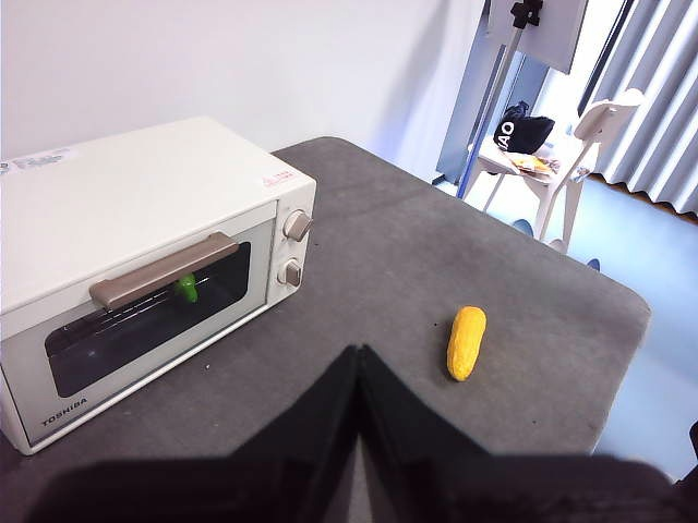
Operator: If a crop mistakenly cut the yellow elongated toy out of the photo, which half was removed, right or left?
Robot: right
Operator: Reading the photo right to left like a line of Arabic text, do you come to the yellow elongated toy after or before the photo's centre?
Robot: before
